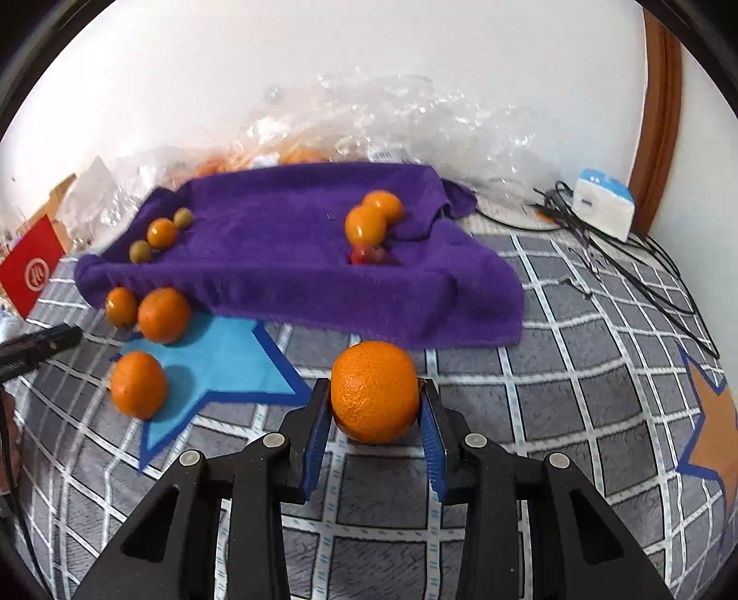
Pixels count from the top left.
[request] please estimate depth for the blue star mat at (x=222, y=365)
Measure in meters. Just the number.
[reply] 0.149
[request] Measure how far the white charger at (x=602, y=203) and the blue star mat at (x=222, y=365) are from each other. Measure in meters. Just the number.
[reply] 0.423
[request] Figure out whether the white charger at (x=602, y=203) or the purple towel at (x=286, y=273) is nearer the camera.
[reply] purple towel
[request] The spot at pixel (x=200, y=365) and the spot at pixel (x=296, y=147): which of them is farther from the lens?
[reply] spot at pixel (x=296, y=147)
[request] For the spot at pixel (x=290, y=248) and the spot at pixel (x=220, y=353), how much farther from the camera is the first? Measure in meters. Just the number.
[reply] 0.066
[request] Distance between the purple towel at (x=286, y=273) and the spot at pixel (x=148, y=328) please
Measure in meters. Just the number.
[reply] 0.105
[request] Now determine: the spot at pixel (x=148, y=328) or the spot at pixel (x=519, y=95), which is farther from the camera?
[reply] spot at pixel (x=519, y=95)
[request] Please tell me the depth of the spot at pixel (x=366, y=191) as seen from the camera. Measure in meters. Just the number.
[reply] 0.289
